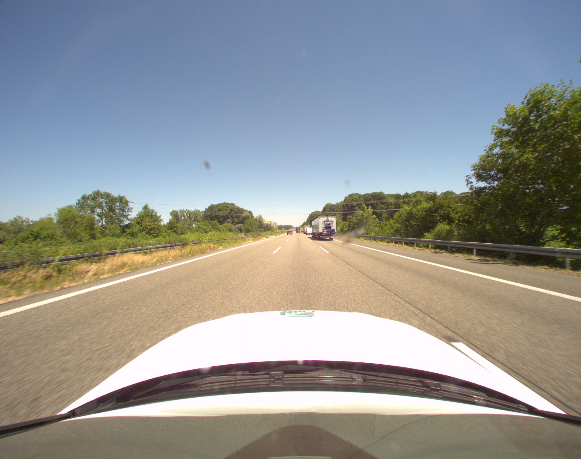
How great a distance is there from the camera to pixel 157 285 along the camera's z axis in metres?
6.23

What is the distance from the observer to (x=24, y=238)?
81.6ft

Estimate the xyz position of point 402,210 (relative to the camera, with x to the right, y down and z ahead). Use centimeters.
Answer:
(1290, -205, 2598)

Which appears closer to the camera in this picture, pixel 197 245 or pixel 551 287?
pixel 551 287

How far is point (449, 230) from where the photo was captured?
1687 cm

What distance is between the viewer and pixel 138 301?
488cm

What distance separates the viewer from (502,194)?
1293 cm

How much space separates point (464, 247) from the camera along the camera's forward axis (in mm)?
14850

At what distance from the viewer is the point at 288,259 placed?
11457 mm

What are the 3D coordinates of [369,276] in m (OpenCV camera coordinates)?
(2.44, 1.55, 7.06)

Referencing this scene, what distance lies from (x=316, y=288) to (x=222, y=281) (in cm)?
296

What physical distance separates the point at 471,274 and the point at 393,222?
2649 cm

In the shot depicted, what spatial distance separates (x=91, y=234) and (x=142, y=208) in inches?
654

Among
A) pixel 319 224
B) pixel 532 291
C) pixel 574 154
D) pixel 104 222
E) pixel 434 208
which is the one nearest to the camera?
pixel 532 291

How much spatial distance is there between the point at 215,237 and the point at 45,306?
16.7 meters

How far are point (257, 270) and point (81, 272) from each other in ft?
19.6

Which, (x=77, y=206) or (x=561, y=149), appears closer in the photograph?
(x=561, y=149)

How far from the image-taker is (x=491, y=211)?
44.3 ft

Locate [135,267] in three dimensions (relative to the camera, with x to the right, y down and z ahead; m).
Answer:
(-6.66, 1.62, 9.13)

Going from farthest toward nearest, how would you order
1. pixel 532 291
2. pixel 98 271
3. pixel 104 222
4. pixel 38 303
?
pixel 104 222 > pixel 98 271 > pixel 532 291 > pixel 38 303

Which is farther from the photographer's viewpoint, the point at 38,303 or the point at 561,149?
the point at 561,149

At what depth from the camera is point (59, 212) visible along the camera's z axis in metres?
28.4

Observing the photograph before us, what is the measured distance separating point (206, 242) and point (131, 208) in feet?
102
